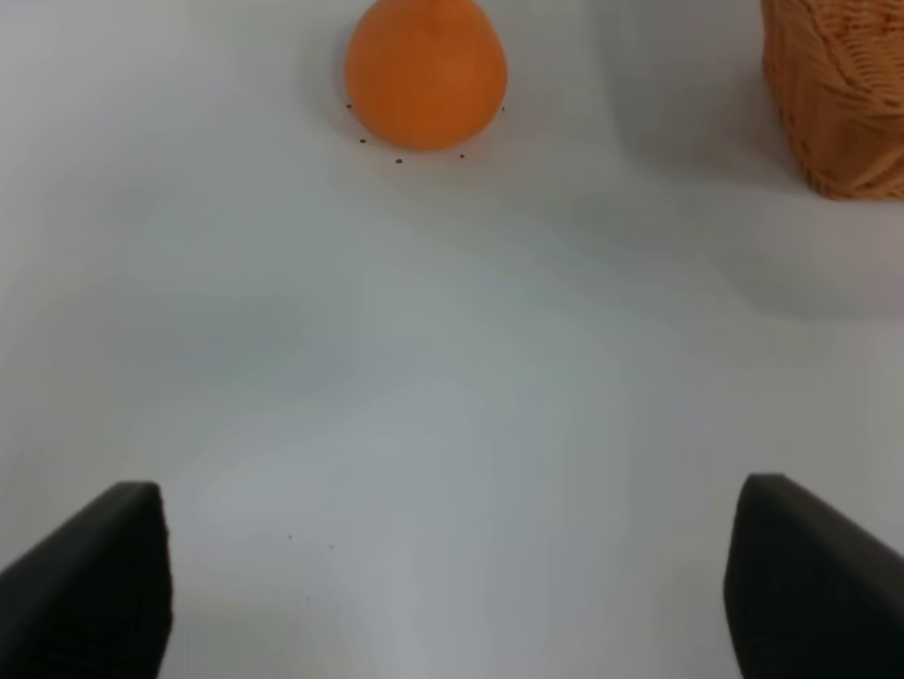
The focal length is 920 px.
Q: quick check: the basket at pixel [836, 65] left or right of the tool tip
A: Right, no doubt.
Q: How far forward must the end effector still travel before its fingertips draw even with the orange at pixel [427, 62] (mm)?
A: 353 mm.
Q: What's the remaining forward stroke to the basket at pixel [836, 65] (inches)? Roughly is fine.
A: Roughly 12 in.
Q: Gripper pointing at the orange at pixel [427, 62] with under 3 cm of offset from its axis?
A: yes
